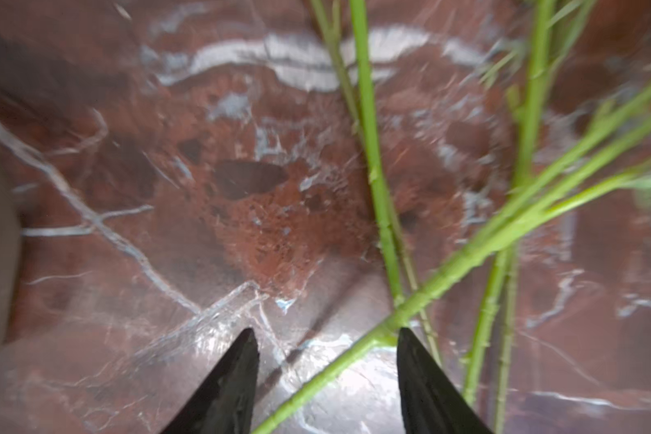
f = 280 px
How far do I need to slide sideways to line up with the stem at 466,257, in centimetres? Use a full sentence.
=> Seen from the wrist camera, the stem at 466,257 is offset from the fingertips by 6.2 centimetres to the right.
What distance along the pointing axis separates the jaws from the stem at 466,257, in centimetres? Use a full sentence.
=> The stem at 466,257 lies ahead of the gripper tips, along the gripper axis, by 3.2 centimetres.
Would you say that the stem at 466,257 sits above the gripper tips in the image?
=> Yes.
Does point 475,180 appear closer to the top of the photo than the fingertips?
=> Yes.
